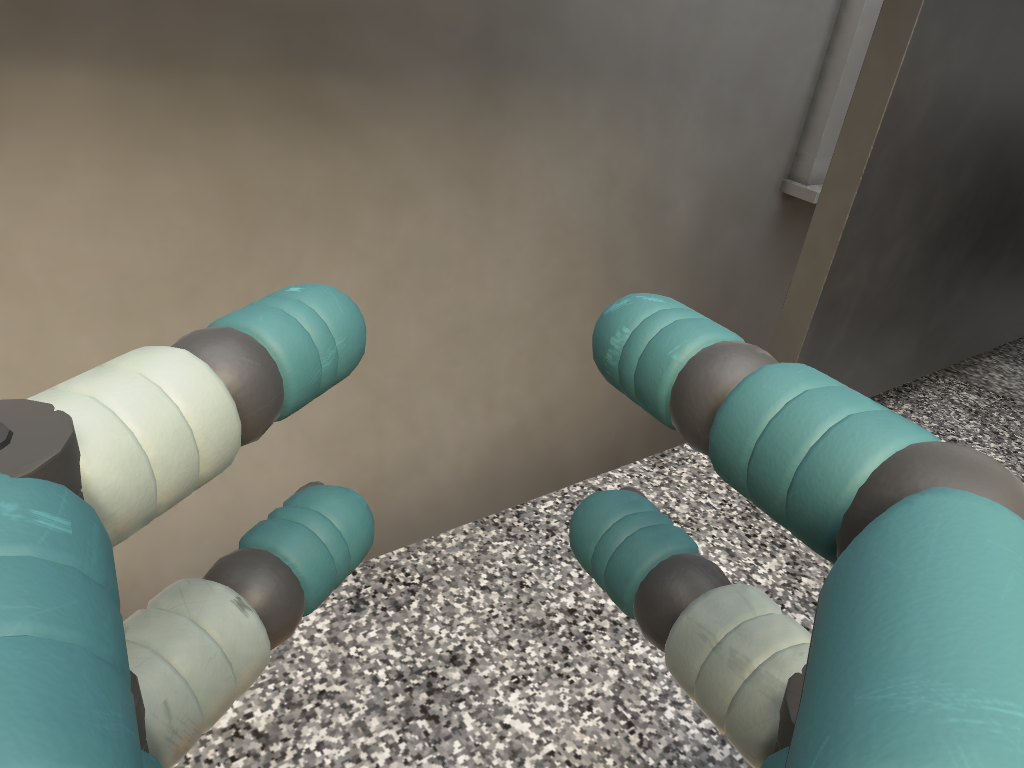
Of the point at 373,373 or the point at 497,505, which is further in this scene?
the point at 497,505

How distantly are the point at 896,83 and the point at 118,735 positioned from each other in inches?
33.30

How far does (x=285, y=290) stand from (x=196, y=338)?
0.019 metres

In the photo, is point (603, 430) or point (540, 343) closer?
point (540, 343)

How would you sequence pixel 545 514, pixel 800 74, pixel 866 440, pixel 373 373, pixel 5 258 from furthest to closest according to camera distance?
pixel 800 74
pixel 373 373
pixel 5 258
pixel 545 514
pixel 866 440

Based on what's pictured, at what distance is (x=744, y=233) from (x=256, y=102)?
4.184 feet

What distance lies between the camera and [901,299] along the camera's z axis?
96.7 cm

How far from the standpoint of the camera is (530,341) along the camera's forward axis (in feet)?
5.461

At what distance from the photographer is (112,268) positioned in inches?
42.76

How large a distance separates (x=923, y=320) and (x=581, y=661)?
0.721 metres

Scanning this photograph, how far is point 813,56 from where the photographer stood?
5.788 feet

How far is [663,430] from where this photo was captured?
215.9 cm

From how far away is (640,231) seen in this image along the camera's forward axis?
170.3 centimetres

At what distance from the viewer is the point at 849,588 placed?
0.064 metres

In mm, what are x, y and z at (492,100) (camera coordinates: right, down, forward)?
(-34, -490, 1320)

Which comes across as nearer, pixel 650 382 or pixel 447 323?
pixel 650 382

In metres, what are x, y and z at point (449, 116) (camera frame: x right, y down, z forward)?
(-0.105, -0.451, 1.285)

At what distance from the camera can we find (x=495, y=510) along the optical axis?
1.880 m

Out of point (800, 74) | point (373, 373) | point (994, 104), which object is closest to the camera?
point (994, 104)

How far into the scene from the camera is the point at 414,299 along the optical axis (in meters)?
1.426

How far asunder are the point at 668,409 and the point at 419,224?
50.96 inches

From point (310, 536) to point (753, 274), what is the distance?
6.791 feet

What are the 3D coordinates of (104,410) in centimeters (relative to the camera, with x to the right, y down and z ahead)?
(-4.2, 0.3, 7.9)
